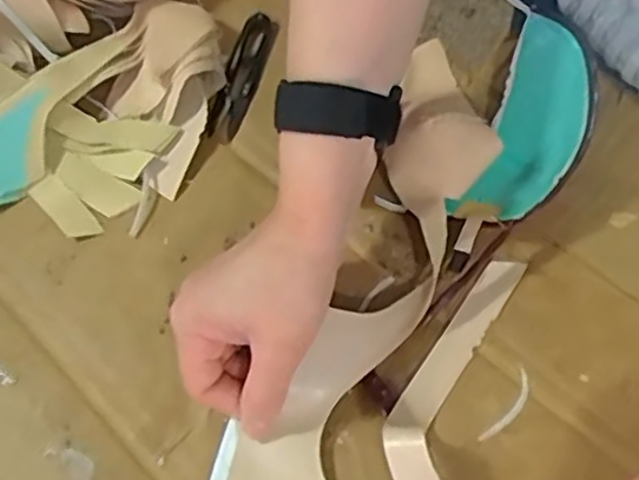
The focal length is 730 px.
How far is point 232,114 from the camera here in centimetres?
48.5

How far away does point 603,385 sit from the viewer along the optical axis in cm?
37.5

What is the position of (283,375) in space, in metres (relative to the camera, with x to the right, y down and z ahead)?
(-0.016, 0.064, 0.359)

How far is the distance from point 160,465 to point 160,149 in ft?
0.62

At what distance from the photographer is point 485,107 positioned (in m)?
0.46

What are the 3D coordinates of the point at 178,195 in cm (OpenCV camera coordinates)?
(-8.6, -2.9, 46.1)

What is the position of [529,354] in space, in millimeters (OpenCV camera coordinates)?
(113, 60, 388)

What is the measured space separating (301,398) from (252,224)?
116mm

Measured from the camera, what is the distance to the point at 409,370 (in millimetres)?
391

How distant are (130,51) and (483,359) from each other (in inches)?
11.78

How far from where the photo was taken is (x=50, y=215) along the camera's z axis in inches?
18.11

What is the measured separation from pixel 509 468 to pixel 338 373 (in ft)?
0.32

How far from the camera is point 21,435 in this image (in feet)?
1.29

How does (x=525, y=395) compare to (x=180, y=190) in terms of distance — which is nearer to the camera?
(x=525, y=395)

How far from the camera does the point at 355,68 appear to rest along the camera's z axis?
342 mm

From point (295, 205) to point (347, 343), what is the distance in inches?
3.36

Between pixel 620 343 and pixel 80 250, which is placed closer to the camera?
pixel 620 343

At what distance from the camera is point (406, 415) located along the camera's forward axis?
377 mm

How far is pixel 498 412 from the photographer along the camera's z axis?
377 mm

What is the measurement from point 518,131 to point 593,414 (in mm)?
167
